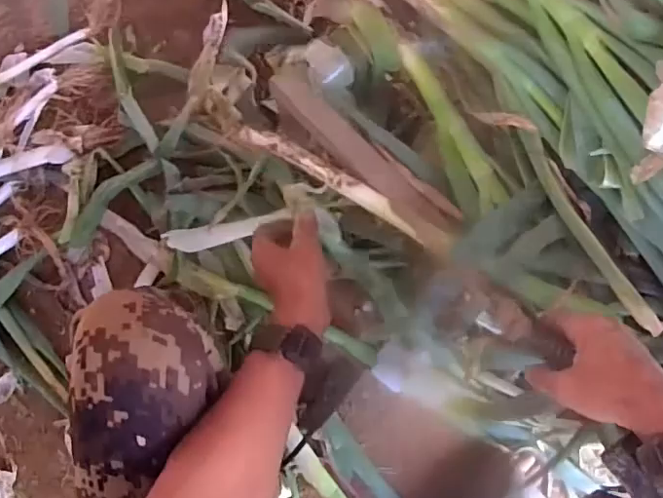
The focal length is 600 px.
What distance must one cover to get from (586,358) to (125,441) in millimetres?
342

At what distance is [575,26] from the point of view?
1.566ft

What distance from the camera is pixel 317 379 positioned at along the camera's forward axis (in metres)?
0.51

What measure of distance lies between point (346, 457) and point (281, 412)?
42.9 cm

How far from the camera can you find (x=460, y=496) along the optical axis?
0.81m

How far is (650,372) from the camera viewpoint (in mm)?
388

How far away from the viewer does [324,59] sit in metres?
0.64

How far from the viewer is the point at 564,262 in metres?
0.58

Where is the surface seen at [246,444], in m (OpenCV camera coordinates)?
(-0.063, 0.137, 0.408)

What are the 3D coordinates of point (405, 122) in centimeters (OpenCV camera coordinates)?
(11.9, -20.7, 96.7)

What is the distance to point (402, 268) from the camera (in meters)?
0.89

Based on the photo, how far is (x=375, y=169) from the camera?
60.8 cm

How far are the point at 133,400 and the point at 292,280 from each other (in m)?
0.20

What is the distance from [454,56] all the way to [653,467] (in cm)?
46.6

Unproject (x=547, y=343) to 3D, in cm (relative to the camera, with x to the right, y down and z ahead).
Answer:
(16.6, 7.6, 44.2)

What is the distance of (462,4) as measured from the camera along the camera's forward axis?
56.0 cm
